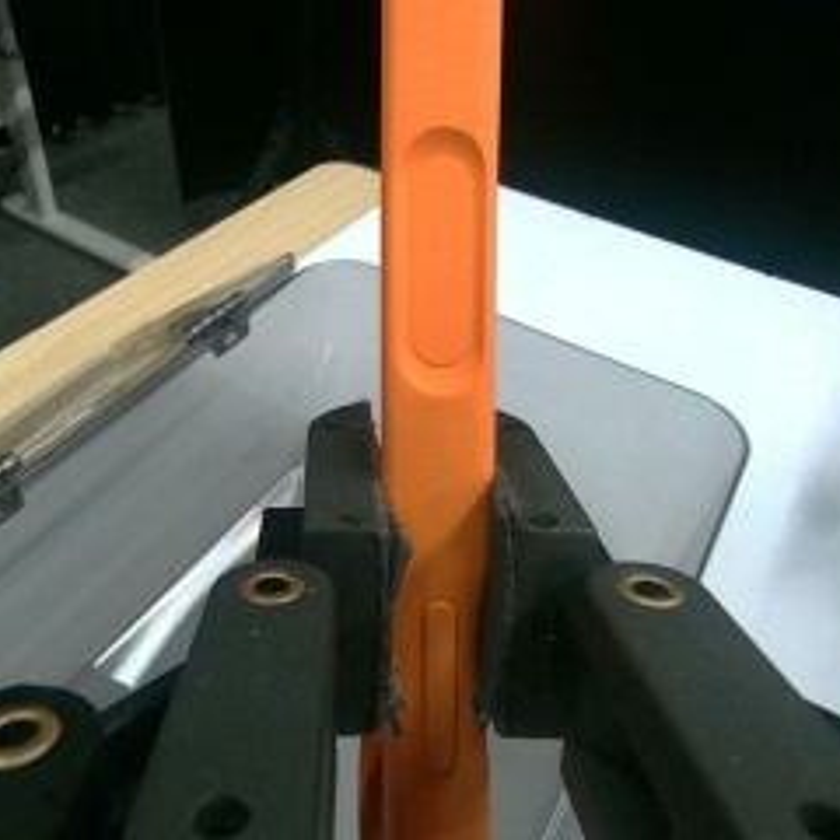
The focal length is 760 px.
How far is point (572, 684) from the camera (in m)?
0.08
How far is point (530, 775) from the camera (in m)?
0.26
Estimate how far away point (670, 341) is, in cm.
44.1
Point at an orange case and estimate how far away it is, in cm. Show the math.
Pixel: (439, 264)
Edges: (384, 419), (496, 420)
Size in the image = √((496 - 384)² + (420 - 419)²) = 112 px
Actual size ≈ 1.3 cm
Distance = focal length · actual size / size in the image = 760 · 1.3 / 112 = 8.8 cm
